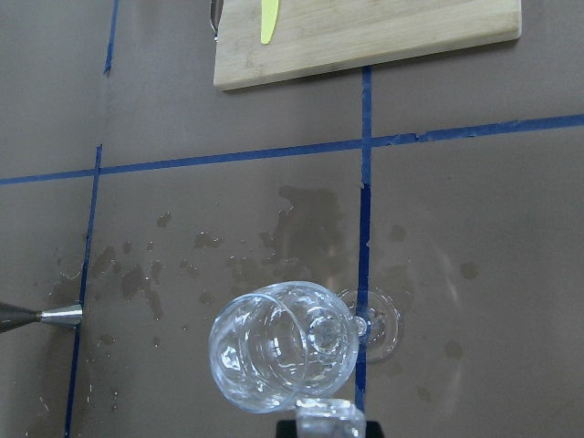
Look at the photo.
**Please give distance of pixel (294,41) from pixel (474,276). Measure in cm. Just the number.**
31

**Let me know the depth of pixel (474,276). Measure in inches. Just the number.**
14

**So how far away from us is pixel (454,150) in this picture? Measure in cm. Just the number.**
39

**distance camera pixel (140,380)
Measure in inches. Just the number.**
20

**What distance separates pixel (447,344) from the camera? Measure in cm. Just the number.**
37

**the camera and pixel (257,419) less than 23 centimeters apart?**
No.

